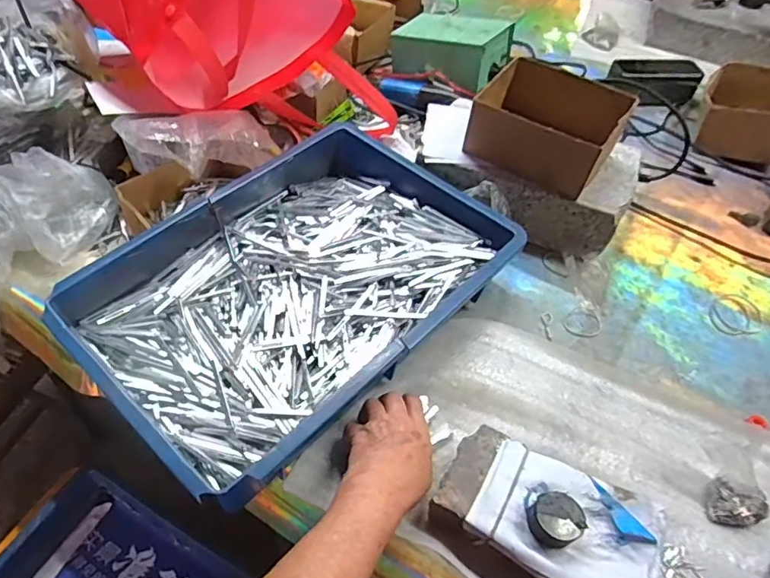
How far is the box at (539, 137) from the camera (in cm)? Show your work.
Edges: (477, 94), (610, 153)
True size ~ 17.2 cm
Size in the image = sqrt((610 - 477)**2 + (153 - 94)**2) = 145 px
Focal length ~ 530 px
Distance from the camera = focal length * true size / size in the image = 530 * 17.2 / 145 = 62.9 cm
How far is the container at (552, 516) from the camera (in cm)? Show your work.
Edges: (526, 520), (586, 520)
True size ~ 4.8 cm
Size in the image = 586 - 526 = 60 px
Distance from the camera = focal length * true size / size in the image = 530 * 4.8 / 60 = 42.4 cm
